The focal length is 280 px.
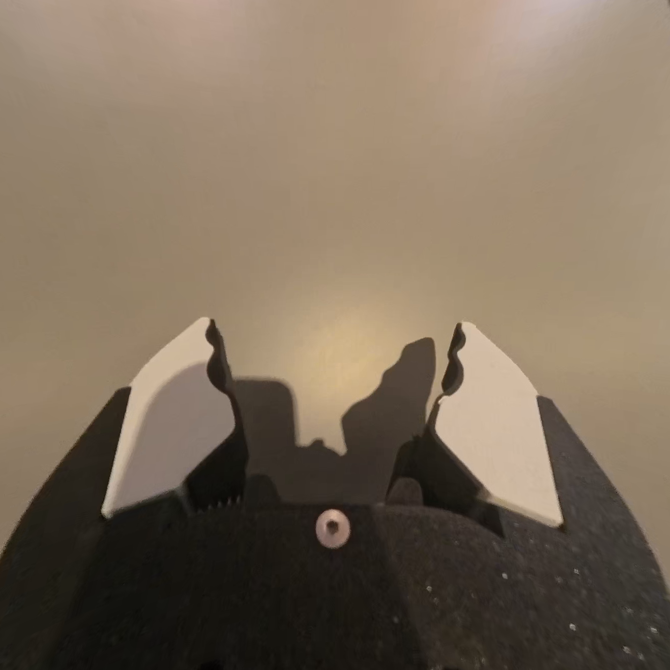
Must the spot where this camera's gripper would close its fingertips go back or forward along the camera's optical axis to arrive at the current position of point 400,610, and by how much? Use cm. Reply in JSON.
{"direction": "back", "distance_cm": 10.3}

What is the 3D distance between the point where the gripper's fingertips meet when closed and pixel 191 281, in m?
0.081

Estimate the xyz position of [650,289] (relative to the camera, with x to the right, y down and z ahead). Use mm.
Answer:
(207, -30, 185)

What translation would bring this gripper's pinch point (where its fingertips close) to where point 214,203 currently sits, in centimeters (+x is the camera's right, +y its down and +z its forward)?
(-7.0, -6.7, 1.9)

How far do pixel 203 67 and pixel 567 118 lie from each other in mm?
253

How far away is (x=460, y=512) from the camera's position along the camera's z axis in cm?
6.6

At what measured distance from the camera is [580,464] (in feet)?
0.212

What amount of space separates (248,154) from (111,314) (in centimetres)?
12.0

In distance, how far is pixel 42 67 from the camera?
6.49 inches

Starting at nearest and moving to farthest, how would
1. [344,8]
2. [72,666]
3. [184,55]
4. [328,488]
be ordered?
[72,666]
[328,488]
[184,55]
[344,8]

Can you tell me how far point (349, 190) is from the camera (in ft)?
0.571

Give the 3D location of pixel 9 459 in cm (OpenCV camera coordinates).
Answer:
(-14.9, 5.7, 12.9)

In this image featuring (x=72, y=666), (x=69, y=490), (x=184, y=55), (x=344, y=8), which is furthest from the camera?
(x=344, y=8)

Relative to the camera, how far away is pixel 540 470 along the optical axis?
0.063 meters

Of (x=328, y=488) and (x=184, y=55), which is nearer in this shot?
(x=328, y=488)

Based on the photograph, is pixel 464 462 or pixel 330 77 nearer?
pixel 464 462

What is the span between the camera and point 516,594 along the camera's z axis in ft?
0.139

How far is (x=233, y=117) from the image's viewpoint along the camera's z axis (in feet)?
0.570

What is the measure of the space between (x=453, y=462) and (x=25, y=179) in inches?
9.51

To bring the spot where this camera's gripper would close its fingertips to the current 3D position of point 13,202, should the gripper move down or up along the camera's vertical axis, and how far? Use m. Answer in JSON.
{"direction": "up", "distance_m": 0.061}

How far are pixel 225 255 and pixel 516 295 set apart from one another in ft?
0.576

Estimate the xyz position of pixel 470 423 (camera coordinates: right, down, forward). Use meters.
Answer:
(0.036, 0.023, 0.074)

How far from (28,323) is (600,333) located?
32.0 cm

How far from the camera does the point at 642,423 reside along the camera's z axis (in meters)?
0.167

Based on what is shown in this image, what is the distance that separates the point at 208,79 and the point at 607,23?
0.316 m

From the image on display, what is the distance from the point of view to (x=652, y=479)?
162 mm

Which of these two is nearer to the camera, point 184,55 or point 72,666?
point 72,666
